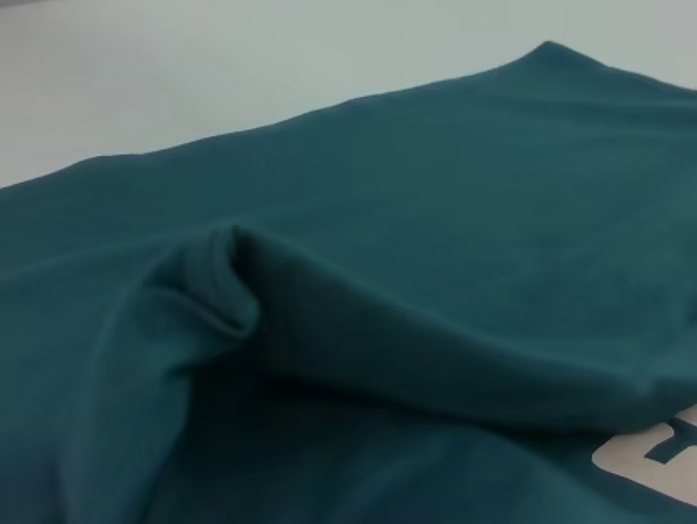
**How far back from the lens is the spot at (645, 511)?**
About 28.8 cm

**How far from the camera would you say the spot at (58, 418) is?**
About 32.2 cm

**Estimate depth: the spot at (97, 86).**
About 67.3 cm

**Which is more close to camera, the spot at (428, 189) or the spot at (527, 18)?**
The spot at (428, 189)

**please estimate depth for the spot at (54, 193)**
About 50.1 cm

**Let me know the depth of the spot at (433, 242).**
About 45.1 cm

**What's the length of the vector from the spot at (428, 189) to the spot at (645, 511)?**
About 24.7 cm

